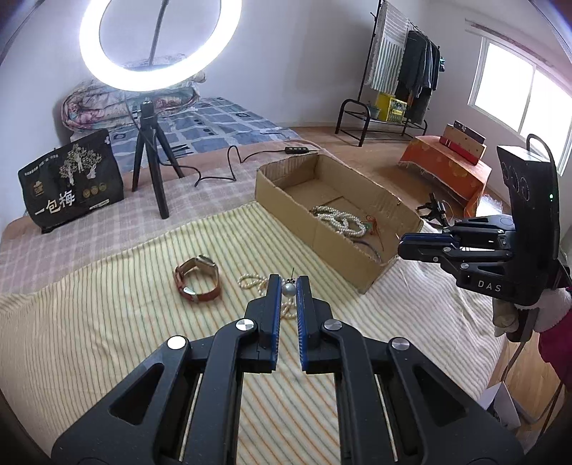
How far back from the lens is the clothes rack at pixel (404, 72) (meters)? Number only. 1.545
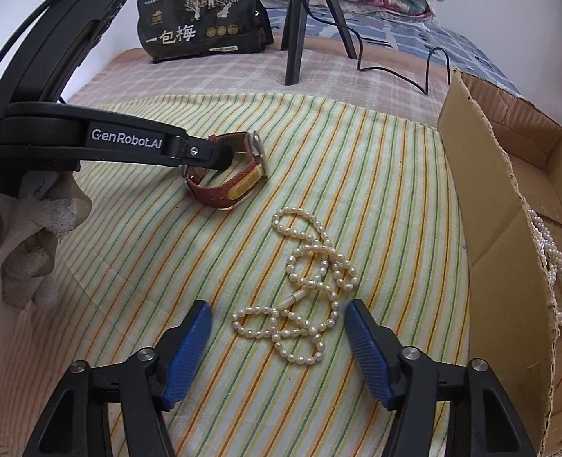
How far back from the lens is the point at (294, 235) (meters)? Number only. 0.134
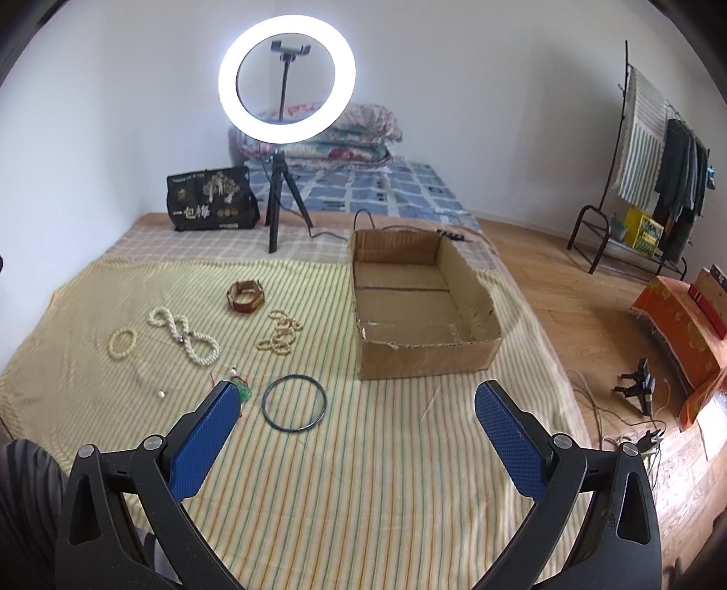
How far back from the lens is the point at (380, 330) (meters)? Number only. 0.355
